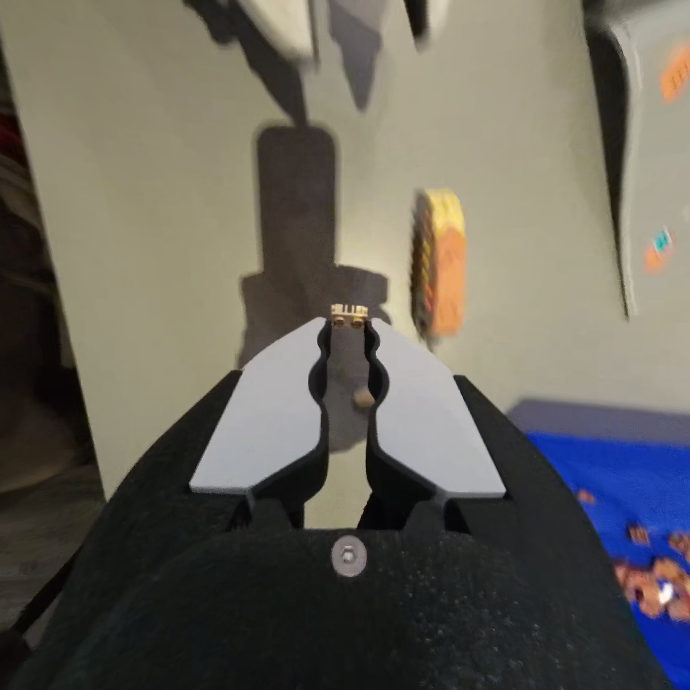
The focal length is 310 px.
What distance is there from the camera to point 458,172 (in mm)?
193

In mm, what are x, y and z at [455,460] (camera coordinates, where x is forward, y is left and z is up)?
(70, -25, -26)

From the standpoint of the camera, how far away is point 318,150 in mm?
188

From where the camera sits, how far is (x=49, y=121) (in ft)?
0.592

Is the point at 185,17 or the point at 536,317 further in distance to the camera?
the point at 536,317

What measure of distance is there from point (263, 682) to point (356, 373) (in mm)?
194

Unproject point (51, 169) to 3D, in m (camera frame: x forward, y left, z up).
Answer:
(0.187, 0.177, 0.106)

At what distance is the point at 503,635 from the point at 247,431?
0.060 meters

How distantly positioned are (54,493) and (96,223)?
139.0 cm

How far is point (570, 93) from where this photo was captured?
0.597 ft

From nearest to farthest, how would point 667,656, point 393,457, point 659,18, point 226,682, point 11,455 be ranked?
point 226,682, point 393,457, point 659,18, point 11,455, point 667,656

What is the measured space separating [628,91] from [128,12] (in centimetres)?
27.6

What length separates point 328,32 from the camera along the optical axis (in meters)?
0.171

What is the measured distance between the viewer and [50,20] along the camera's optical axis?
0.547 ft

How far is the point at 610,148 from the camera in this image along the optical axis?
191mm

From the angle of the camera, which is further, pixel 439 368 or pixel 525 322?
pixel 525 322

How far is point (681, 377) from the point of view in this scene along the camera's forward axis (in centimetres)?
23.8

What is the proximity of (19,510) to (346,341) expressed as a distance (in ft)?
5.201

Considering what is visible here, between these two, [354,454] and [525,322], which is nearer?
[525,322]

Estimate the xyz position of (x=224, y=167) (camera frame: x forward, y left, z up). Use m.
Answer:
(0.190, 0.074, 0.110)

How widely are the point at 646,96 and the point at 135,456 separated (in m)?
0.408

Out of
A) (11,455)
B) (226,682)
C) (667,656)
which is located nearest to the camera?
(226,682)

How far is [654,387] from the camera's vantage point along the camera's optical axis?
0.240 m
